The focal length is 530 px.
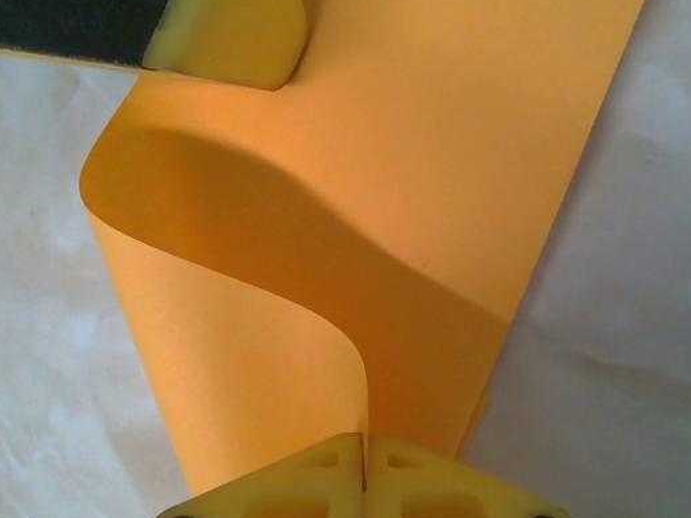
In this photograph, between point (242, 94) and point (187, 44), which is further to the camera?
point (242, 94)

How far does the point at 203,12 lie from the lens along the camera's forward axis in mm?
78

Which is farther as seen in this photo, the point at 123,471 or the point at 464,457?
the point at 123,471

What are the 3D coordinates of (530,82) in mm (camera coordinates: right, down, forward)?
(33, -32, 93)

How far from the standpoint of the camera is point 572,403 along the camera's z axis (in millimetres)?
94

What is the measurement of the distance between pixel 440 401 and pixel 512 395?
0.01 meters

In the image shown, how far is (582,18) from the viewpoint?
89 millimetres

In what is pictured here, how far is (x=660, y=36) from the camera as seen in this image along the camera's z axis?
0.284ft

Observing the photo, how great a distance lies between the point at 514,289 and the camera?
0.10 meters

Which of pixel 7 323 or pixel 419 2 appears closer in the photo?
pixel 419 2

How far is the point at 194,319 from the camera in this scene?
11.1 centimetres

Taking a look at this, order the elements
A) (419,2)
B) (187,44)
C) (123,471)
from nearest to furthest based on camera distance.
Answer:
(187,44) → (419,2) → (123,471)

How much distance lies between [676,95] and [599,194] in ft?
0.07

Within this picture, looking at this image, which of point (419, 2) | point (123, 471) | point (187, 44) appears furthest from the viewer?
point (123, 471)

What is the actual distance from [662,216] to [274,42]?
0.246ft

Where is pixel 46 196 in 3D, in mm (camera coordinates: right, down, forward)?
(-81, -17, 143)

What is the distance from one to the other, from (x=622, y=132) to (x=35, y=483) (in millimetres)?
170

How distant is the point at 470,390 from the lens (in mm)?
99

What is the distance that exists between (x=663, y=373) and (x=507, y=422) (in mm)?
28

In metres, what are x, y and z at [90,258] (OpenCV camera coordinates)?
(-0.066, 0.000, 0.137)

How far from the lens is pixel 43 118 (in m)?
0.14

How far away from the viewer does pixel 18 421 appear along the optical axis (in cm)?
15.0

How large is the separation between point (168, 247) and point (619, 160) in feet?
0.30
